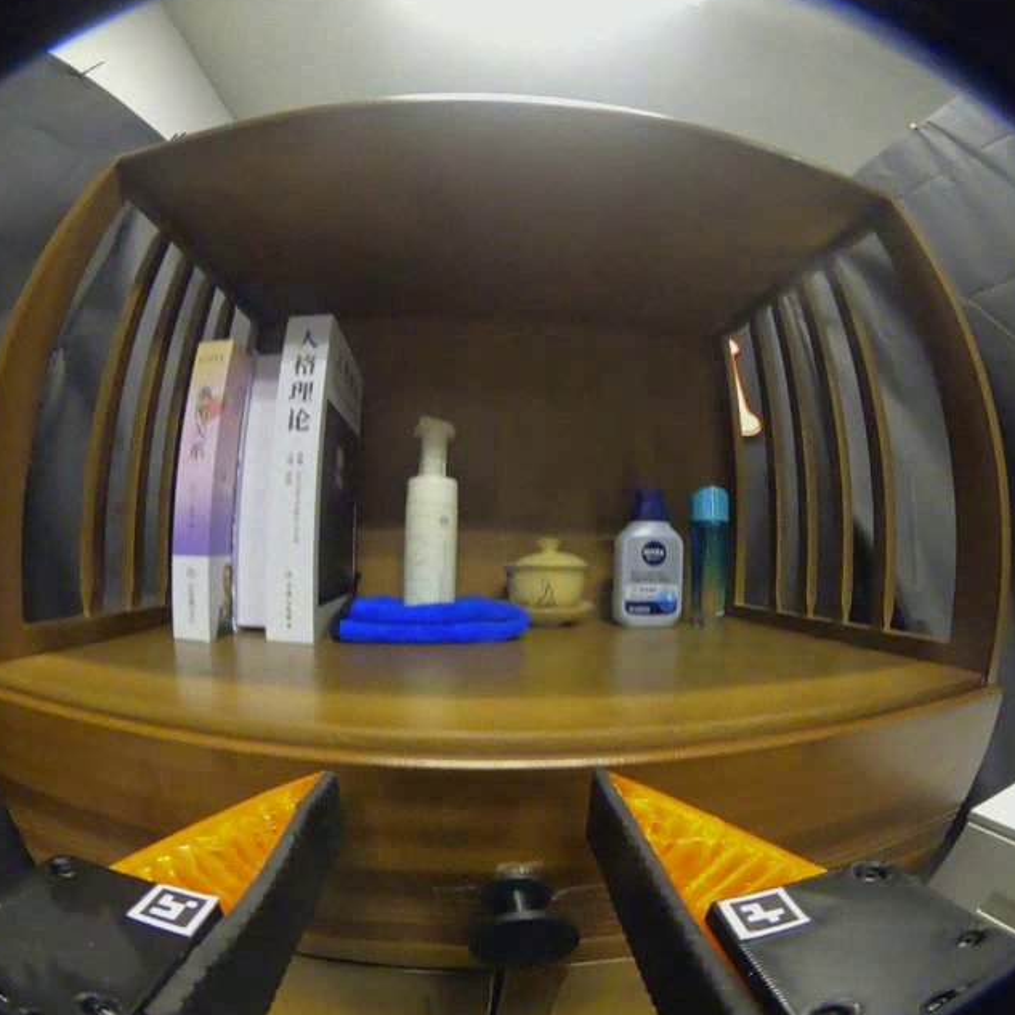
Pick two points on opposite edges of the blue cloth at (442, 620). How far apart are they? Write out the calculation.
Actual size ≈ 12.9 cm
Opposite edges: (342, 619), (528, 622)
Size in pixels = √((528 − 342)² + (622 − 619)²) = 186 px
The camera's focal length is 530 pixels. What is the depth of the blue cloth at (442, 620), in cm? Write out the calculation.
Depth = focal length × actual size ÷ size in pixels = 530 × 12.9 ÷ 186 = 36.8 cm
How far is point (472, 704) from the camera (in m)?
0.217
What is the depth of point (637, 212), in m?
0.291
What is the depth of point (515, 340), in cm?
51.5
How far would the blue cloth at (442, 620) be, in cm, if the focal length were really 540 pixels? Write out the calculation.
Depth = focal length × actual size ÷ size in pixels = 540 × 12.9 ÷ 186 = 37.5 cm
